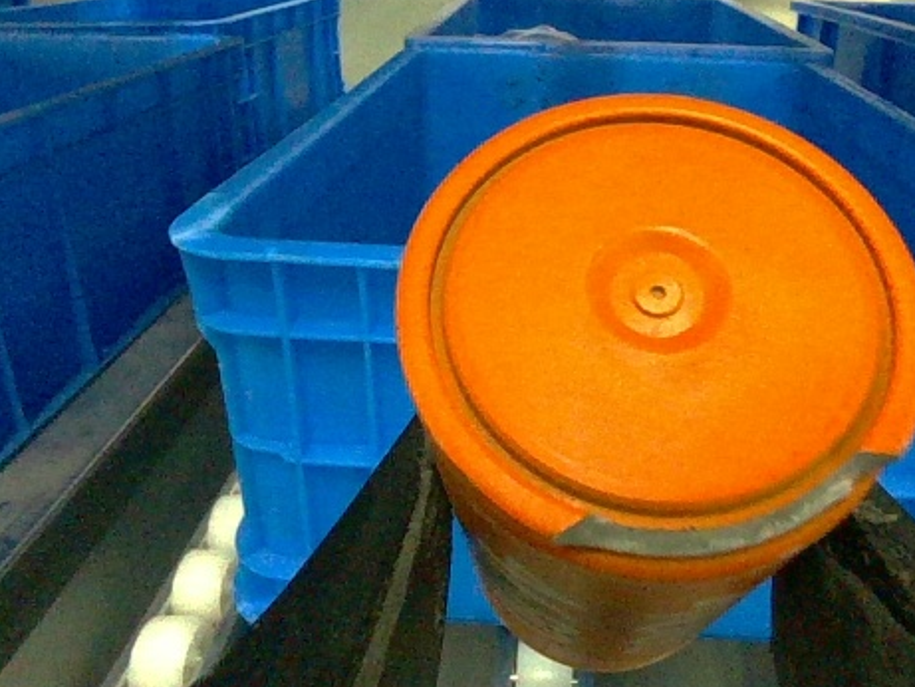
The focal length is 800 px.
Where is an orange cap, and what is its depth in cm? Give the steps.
Location: (661, 316)
Edge pixels: (651, 96), (675, 528)
Apparent size = √((675 − 651)² + (528 − 96)²) = 433 px
Actual size ≈ 3.6 cm
Distance from the camera = focal length × actual size / apparent size = 800 × 3.6 / 433 = 6.7 cm
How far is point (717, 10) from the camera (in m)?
1.01
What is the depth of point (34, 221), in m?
0.41
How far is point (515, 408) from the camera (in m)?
0.06
